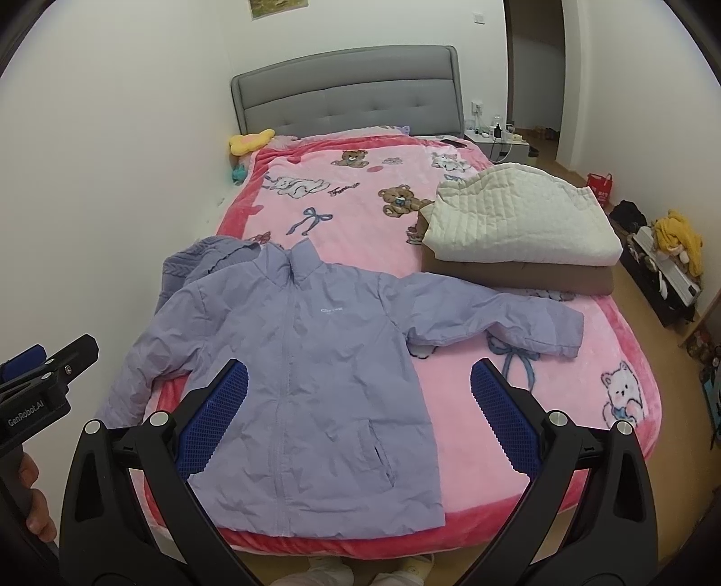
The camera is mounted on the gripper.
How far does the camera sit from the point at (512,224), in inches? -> 21.2
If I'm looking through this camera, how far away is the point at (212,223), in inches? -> 48.0
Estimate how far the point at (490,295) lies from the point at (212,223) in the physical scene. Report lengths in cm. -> 125.6
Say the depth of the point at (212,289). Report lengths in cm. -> 61.5
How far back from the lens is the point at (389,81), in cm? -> 147.5
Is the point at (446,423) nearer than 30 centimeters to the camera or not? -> No
